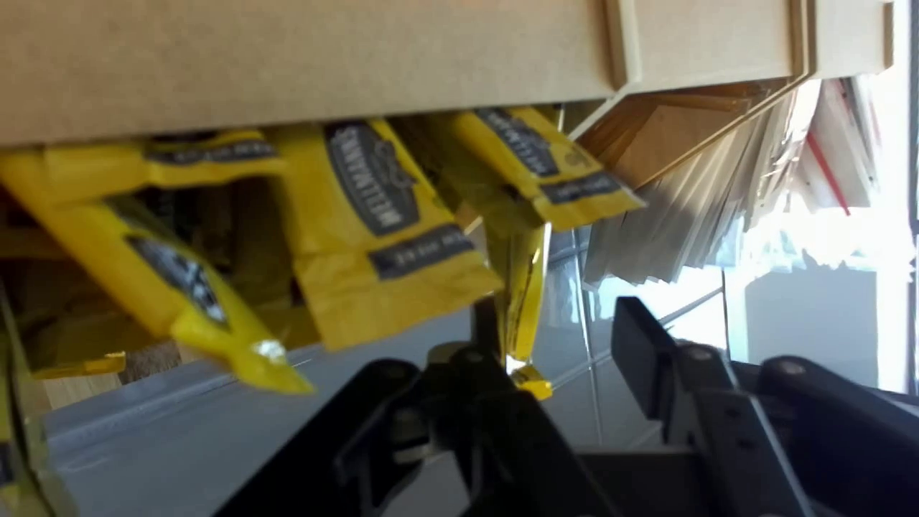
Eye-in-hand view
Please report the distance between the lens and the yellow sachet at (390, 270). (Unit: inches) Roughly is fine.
3 in
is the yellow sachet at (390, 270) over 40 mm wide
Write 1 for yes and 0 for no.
0
